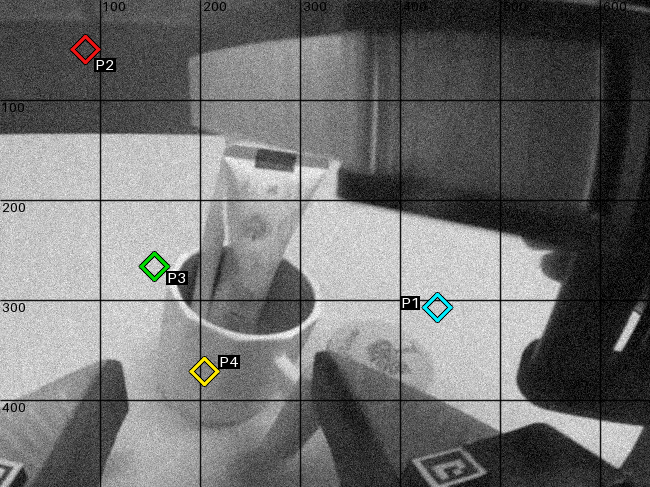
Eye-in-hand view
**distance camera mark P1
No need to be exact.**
0.45 meters

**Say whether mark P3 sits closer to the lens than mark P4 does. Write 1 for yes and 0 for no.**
0

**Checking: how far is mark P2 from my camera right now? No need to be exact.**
0.50 meters

